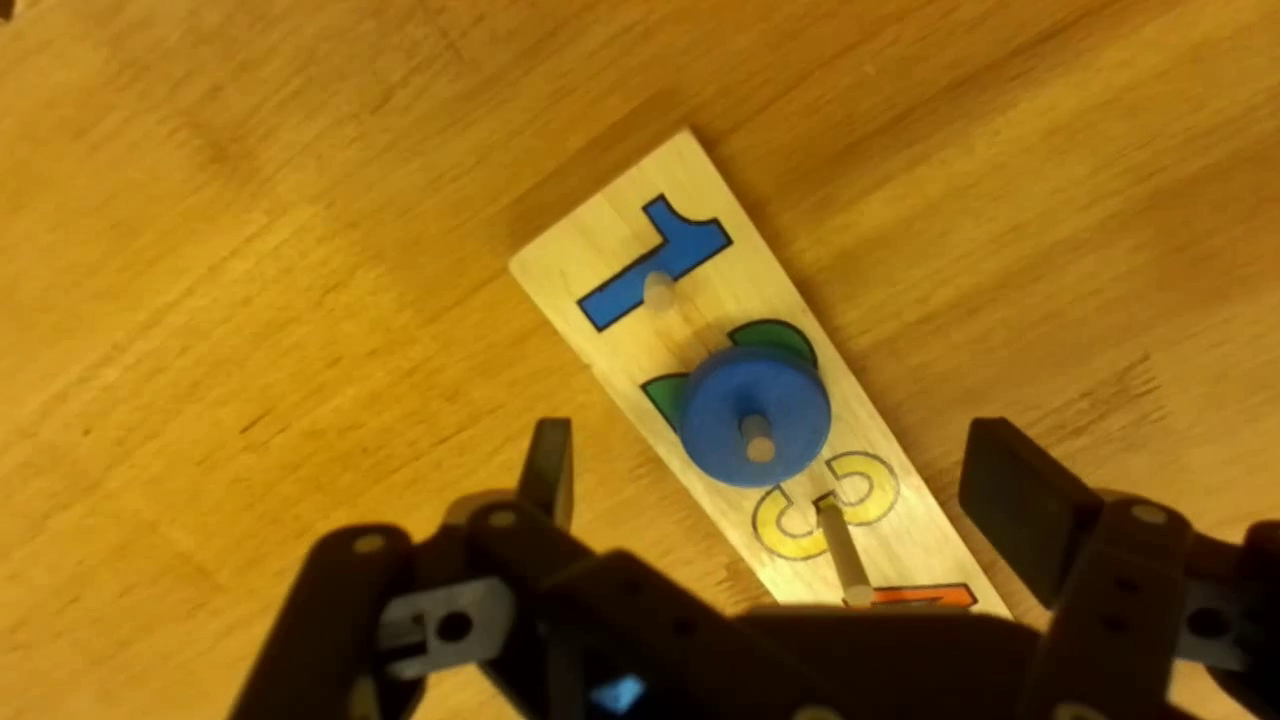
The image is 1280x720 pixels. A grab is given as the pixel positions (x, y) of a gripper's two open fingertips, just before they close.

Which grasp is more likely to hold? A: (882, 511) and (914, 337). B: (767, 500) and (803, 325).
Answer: B

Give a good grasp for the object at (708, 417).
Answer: [[636, 444], [870, 382]]

